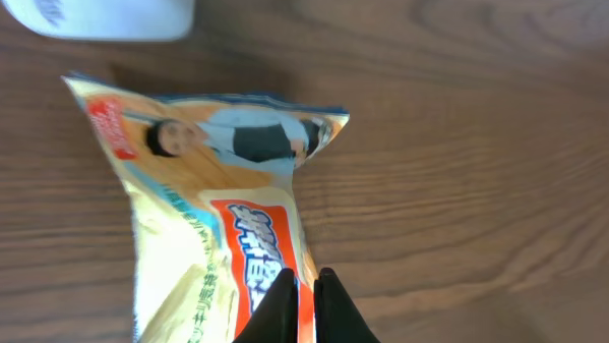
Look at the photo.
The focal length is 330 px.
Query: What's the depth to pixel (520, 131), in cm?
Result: about 33.1 centimeters
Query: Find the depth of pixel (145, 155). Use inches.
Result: about 6.1 inches
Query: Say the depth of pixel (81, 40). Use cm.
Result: about 19.3 centimeters
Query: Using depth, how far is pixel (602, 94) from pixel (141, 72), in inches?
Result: about 20.1 inches
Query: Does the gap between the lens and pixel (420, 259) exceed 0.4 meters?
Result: no
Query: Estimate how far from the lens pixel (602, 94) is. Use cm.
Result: about 40.4 centimeters
